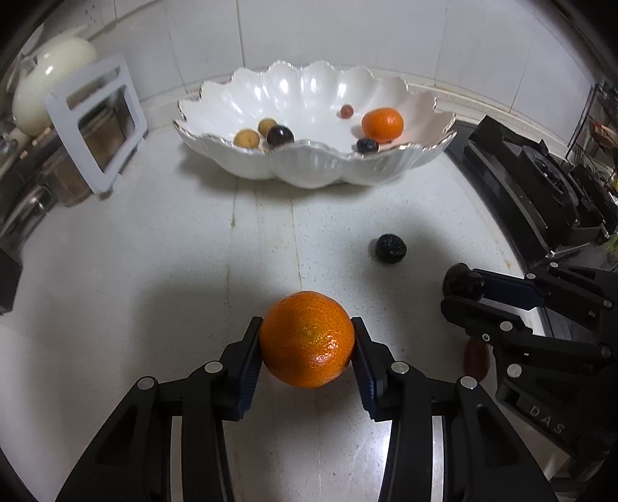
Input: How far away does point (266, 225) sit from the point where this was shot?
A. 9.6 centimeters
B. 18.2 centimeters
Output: B.
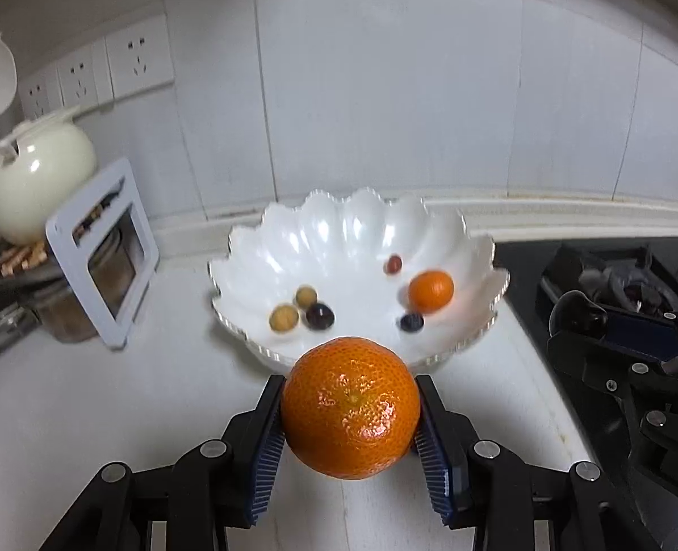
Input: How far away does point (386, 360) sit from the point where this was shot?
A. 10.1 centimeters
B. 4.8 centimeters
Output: A.
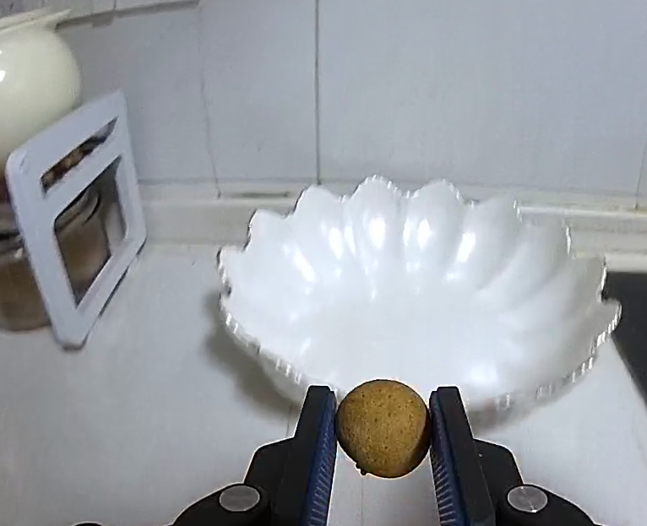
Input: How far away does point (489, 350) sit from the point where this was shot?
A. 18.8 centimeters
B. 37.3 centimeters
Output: B.
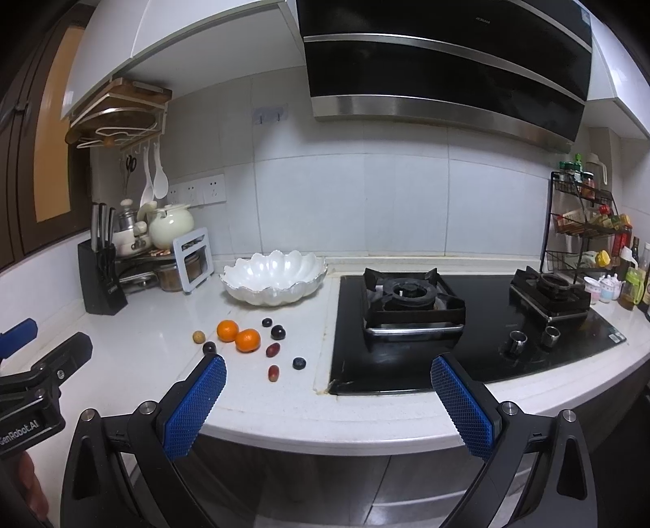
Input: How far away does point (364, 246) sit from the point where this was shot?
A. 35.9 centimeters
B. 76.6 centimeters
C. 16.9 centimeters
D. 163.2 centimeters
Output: B.
